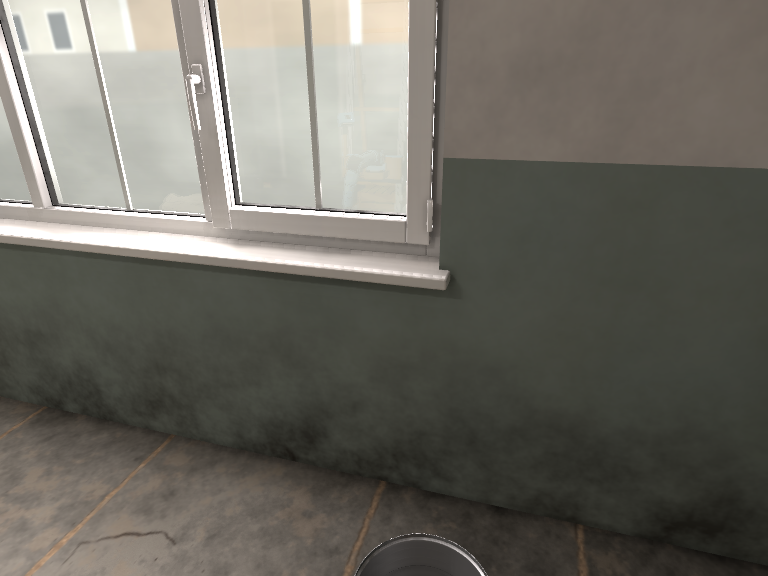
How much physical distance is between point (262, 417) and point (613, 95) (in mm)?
1319

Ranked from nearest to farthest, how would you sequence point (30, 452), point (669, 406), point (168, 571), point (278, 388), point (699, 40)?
point (699, 40)
point (669, 406)
point (168, 571)
point (278, 388)
point (30, 452)

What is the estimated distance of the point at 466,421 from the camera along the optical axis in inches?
52.84

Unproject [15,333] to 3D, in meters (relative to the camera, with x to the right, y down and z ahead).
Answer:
(-1.352, 0.167, 1.766)

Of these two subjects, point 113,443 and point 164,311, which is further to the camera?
point 113,443

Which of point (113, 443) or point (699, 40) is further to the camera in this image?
point (113, 443)

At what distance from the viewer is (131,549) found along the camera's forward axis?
1.305 m

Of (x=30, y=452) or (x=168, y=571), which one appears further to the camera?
(x=30, y=452)

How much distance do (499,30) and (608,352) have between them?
75.7 cm

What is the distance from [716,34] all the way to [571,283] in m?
0.534

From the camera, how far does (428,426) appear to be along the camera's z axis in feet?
4.550

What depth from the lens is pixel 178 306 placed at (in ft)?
4.875

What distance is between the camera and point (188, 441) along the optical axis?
1695 millimetres

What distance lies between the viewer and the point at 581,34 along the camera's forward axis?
922 millimetres

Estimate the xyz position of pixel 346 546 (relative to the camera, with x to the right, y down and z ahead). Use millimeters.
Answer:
(-102, 702, 1307)

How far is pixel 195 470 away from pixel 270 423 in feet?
0.948

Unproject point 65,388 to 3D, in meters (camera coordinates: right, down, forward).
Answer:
(-1.195, 0.377, 1.807)

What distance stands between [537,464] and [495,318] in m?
0.456

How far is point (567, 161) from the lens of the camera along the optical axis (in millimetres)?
1014

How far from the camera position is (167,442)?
1.691 m

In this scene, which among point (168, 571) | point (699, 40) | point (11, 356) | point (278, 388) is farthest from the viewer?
point (11, 356)

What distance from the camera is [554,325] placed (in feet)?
3.810

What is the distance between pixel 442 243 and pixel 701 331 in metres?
0.606
